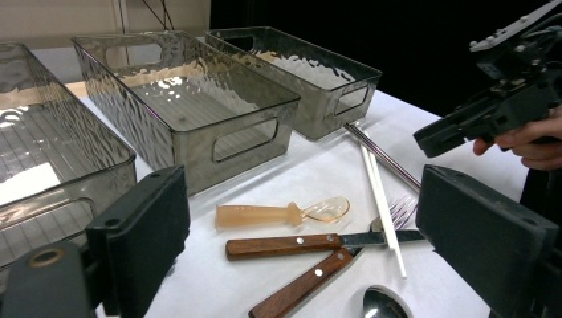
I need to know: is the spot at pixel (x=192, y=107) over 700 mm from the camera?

no

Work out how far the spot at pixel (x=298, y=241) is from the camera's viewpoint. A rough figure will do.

24 cm

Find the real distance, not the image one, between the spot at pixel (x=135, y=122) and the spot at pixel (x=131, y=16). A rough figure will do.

148 cm

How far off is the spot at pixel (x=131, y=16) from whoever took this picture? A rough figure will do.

144 cm

